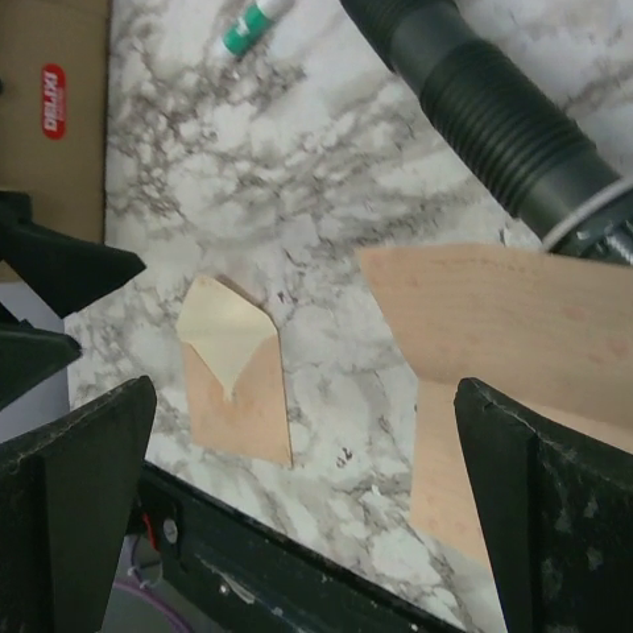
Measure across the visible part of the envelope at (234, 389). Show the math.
Physical size ≈ 16.3 cm
Opposite edges: (221, 284), (243, 455)
Apparent size = sqrt((243 - 221)^2 + (455 - 284)^2) = 172 px
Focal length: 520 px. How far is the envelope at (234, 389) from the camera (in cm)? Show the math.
Depth = focal length * physical size / apparent size = 520 * 16.3 / 172 = 49.3 cm
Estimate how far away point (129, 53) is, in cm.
57.8
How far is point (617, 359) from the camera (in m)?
0.22
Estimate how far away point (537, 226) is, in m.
0.23
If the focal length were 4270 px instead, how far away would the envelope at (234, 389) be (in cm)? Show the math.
Depth = focal length * physical size / apparent size = 4270 * 16.3 / 172 = 404.7 cm
